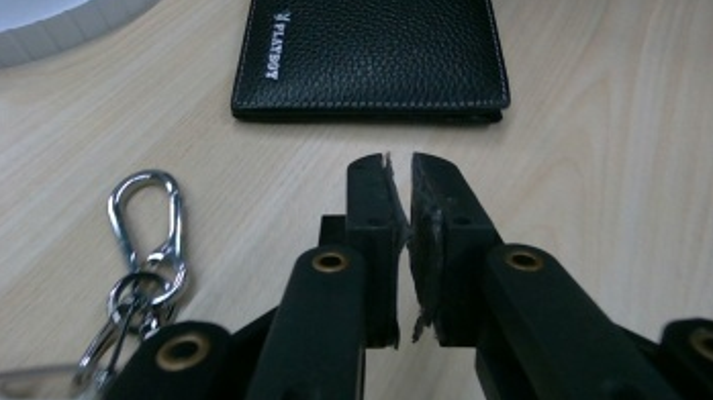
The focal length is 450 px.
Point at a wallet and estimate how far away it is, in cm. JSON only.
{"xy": [370, 45], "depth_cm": 16.6}
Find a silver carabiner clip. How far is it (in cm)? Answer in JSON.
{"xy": [166, 260], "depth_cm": 12.9}
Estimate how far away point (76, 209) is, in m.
0.14
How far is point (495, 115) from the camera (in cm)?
16.0
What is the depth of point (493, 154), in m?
0.16
